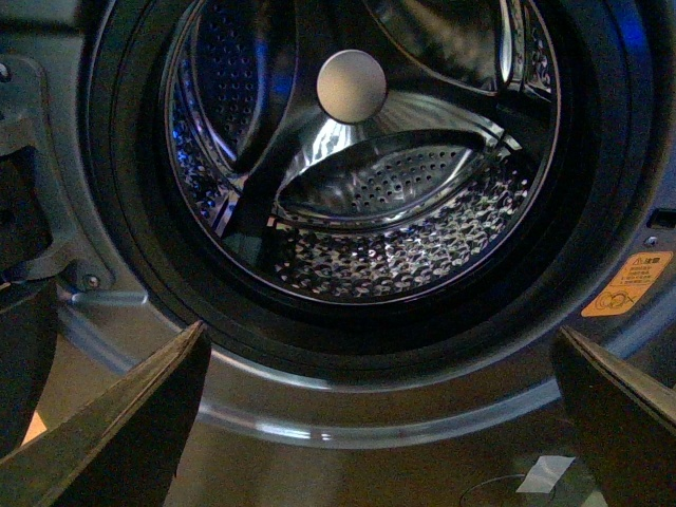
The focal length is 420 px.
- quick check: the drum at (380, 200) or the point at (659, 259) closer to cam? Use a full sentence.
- For the drum at (380, 200) versus the point at (659, 259), closer to the camera is the point at (659, 259).
